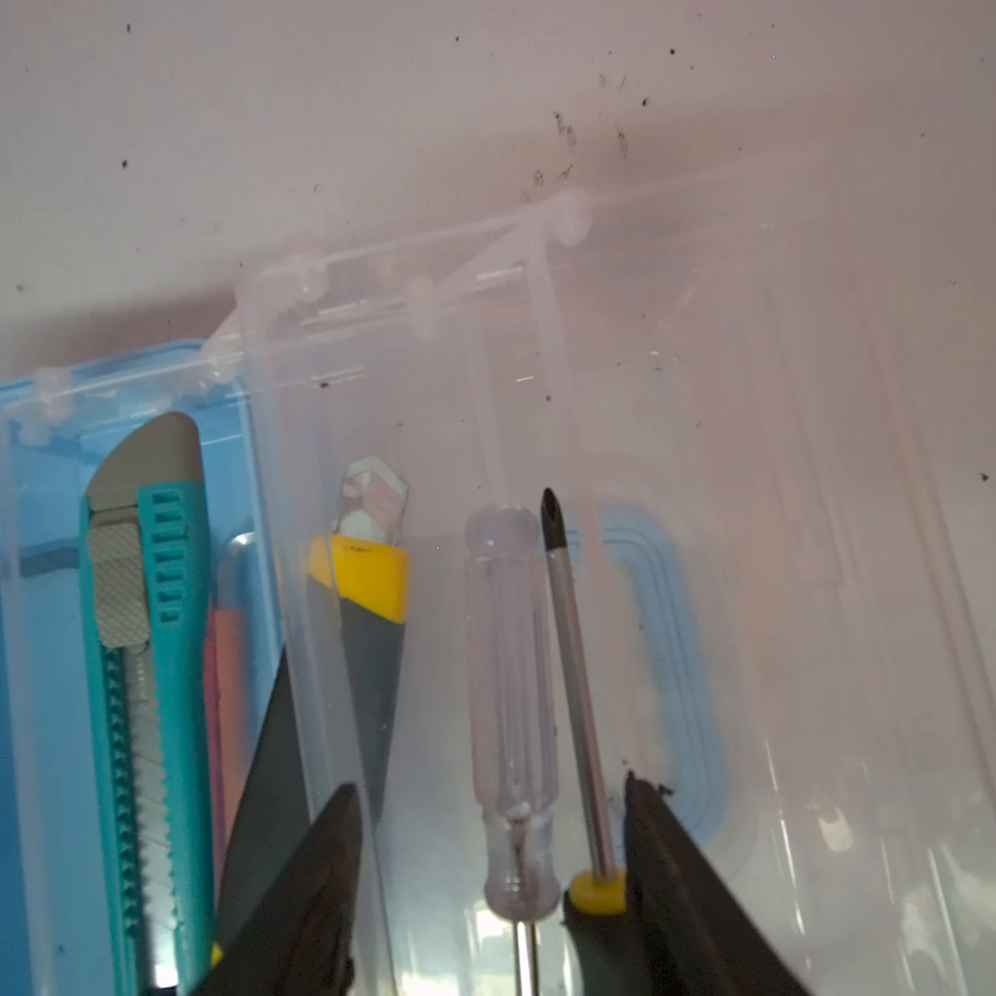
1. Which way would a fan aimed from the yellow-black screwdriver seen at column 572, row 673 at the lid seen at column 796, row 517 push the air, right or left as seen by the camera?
right
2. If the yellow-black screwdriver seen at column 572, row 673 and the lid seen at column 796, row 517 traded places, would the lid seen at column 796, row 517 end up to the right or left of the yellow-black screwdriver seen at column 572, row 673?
left
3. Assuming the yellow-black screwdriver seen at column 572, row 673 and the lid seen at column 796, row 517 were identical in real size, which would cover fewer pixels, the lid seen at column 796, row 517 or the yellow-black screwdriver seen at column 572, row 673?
the lid
